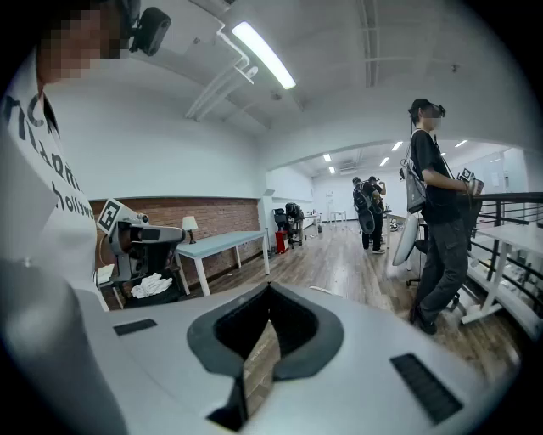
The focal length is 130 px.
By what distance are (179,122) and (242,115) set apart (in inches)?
52.36

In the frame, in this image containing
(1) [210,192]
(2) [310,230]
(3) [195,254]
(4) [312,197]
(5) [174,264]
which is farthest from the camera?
(4) [312,197]

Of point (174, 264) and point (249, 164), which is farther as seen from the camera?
point (249, 164)

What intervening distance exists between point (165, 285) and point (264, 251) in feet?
4.82

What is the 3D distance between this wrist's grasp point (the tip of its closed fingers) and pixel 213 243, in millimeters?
1587

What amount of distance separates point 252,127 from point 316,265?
133.42 inches

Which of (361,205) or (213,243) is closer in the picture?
(213,243)

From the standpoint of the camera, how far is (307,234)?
5005 millimetres

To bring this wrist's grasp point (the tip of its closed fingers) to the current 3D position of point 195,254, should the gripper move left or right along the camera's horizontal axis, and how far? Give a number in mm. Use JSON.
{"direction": "left", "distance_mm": 718}

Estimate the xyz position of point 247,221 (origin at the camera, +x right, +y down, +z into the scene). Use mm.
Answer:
(-543, 44, 2880)

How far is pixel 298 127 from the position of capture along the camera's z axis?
2537 mm

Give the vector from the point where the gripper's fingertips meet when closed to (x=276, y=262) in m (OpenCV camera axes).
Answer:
(0.112, 0.846, 2.513)

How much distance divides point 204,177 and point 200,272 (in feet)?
4.91

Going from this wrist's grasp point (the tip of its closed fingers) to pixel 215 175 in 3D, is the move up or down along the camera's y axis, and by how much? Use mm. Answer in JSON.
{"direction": "up", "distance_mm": 825}

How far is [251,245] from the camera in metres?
2.92

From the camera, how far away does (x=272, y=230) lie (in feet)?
11.10

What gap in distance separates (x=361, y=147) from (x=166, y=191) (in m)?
3.48

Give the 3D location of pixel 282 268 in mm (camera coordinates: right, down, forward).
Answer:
(219, 905, 2294)

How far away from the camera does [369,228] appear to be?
2.09 m

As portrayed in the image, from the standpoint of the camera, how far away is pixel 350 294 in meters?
1.24

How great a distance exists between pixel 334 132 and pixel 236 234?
2774mm

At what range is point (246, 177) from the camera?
9.095 ft

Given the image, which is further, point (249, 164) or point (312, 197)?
point (312, 197)

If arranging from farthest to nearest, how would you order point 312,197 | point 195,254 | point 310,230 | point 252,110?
point 312,197 → point 310,230 → point 252,110 → point 195,254

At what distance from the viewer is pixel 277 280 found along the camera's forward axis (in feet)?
6.09

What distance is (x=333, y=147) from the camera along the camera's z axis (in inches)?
88.76

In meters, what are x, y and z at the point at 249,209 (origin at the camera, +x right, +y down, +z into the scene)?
(-0.503, -0.235, 2.986)
